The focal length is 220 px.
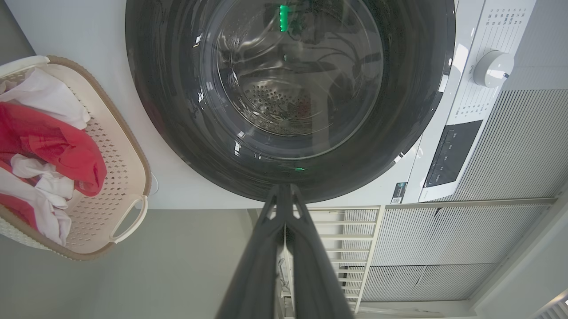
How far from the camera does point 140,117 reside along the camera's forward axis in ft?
1.336

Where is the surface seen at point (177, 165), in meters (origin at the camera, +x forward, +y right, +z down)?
(0.467, -0.235, -0.013)

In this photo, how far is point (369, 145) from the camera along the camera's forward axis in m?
0.418

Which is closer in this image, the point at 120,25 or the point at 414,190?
the point at 120,25

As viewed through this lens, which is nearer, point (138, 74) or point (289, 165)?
point (138, 74)

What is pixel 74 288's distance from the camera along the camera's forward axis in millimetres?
470

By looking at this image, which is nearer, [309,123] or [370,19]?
[370,19]

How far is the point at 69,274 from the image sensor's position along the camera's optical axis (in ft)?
1.512

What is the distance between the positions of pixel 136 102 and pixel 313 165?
366 millimetres

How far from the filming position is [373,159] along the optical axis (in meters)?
0.423

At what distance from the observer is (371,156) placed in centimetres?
42.3

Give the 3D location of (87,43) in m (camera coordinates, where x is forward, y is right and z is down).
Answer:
(0.340, -0.334, -0.218)

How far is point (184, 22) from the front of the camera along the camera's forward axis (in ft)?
1.039

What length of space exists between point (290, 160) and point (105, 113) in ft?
1.225

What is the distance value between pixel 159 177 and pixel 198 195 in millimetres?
94

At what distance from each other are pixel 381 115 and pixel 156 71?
39.0 cm

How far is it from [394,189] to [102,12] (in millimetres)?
660

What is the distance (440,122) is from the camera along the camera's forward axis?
439 millimetres

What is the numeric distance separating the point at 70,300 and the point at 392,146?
2.530 ft

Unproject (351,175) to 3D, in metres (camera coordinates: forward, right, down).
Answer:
(0.445, 0.137, 0.007)

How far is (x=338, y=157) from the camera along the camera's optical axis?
447 millimetres
